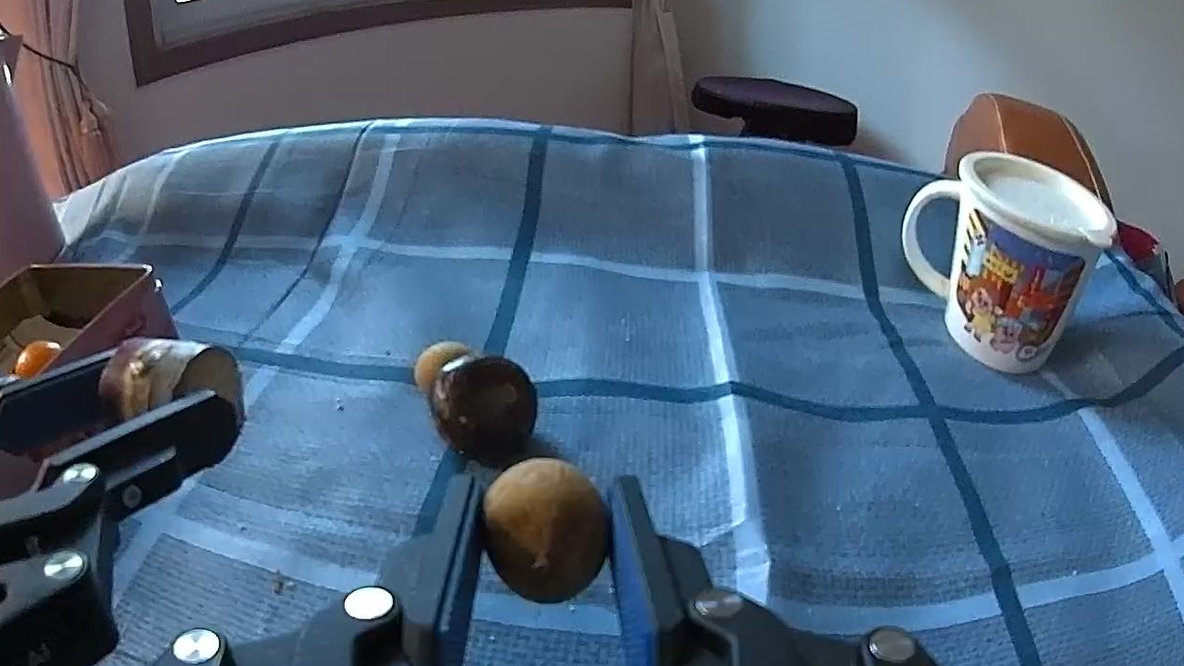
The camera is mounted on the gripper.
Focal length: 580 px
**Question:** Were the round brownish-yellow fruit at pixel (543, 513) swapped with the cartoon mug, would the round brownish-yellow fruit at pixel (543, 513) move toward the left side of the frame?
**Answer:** no

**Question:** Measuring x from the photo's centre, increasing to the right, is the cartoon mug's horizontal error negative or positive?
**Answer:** positive

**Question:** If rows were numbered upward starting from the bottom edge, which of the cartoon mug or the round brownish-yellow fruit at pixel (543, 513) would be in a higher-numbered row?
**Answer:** the cartoon mug

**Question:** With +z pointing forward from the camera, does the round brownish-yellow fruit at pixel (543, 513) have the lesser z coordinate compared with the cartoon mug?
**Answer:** yes

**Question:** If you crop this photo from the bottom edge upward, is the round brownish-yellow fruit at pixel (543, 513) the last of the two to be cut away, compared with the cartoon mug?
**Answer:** no

